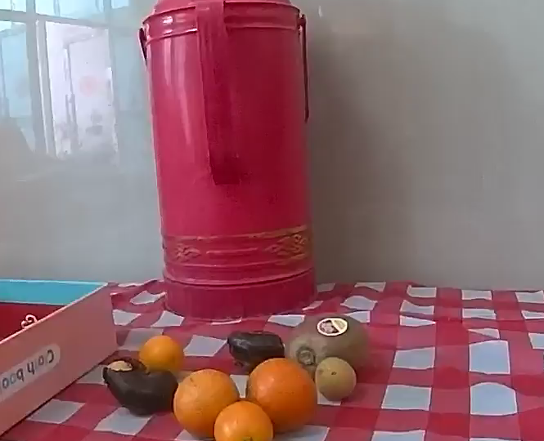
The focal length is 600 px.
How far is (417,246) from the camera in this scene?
2.095 ft

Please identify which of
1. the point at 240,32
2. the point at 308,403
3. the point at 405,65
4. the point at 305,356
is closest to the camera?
the point at 308,403

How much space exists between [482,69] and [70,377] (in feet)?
1.60

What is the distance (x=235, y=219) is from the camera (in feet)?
1.75

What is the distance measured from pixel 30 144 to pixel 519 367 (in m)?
0.64

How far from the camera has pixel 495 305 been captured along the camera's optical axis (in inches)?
21.26

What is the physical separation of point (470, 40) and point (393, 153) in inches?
5.90

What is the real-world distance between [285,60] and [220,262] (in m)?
0.19

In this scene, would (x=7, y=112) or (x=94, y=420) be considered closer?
(x=94, y=420)

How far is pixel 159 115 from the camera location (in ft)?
1.80

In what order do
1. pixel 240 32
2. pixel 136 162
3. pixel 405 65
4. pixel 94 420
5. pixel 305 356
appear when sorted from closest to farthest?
pixel 94 420 < pixel 305 356 < pixel 240 32 < pixel 405 65 < pixel 136 162

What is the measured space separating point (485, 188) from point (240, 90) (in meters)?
0.28

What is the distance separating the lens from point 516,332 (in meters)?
0.47

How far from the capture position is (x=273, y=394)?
32.4 cm

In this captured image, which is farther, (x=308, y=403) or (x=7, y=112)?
(x=7, y=112)

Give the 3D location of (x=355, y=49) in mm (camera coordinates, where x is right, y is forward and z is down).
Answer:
(87, 630, -185)

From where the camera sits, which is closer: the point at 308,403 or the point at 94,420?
the point at 308,403

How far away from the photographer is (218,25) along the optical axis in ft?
1.53

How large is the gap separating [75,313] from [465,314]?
1.091 feet

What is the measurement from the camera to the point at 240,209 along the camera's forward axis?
531 mm

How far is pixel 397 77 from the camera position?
2.039ft

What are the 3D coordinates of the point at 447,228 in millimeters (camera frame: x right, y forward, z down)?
(185, 627, 3)

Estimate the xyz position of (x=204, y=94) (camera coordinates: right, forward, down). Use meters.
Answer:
(-0.055, 0.499, -0.106)
